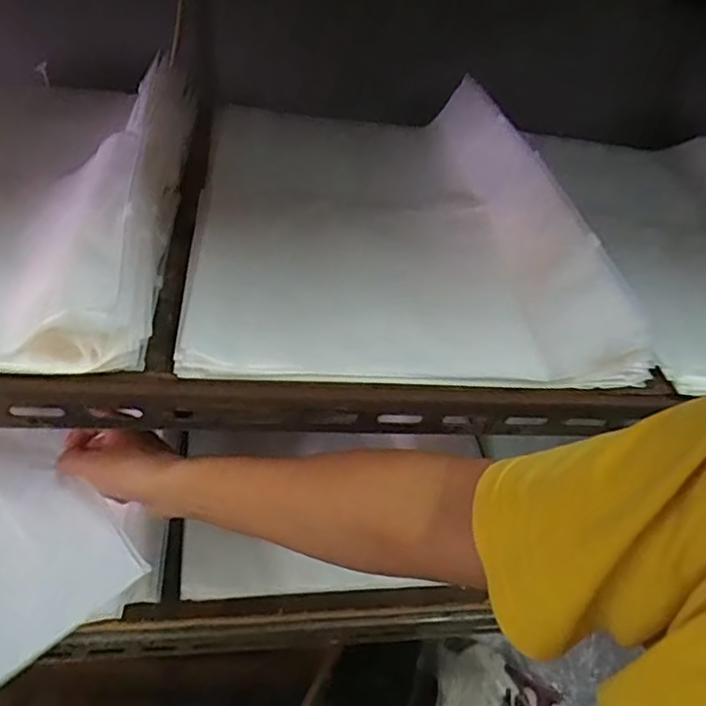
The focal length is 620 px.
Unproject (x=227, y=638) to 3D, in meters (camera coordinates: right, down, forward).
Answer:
(-0.126, 0.286, 0.622)

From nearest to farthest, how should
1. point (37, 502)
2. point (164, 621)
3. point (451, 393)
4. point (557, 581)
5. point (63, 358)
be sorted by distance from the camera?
point (557, 581) → point (63, 358) → point (451, 393) → point (37, 502) → point (164, 621)

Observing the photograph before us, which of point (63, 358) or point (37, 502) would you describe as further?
point (37, 502)

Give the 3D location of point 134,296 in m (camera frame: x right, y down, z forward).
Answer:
(-0.148, -0.038, 0.420)

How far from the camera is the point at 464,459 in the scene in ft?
1.317

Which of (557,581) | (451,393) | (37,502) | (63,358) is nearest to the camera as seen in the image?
(557,581)

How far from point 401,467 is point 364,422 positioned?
0.053 metres

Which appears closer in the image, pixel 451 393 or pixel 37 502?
pixel 451 393

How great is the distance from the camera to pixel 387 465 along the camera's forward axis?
0.418 meters

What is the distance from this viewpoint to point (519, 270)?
557 mm

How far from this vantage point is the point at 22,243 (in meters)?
0.504

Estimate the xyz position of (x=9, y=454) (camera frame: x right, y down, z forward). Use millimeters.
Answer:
(-289, 86, 521)

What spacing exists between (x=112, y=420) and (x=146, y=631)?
11.50 inches

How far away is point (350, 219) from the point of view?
63.0cm

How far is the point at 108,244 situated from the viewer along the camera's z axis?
1.441ft

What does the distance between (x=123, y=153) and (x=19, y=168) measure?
14.8 centimetres

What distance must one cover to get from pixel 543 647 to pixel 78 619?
14.15 inches

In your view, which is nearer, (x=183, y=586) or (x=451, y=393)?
(x=451, y=393)

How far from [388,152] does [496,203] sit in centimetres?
21.6

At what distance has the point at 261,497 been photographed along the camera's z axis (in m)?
0.443

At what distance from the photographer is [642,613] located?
0.892 ft

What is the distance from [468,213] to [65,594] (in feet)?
1.671

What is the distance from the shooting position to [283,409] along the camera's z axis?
17.28 inches
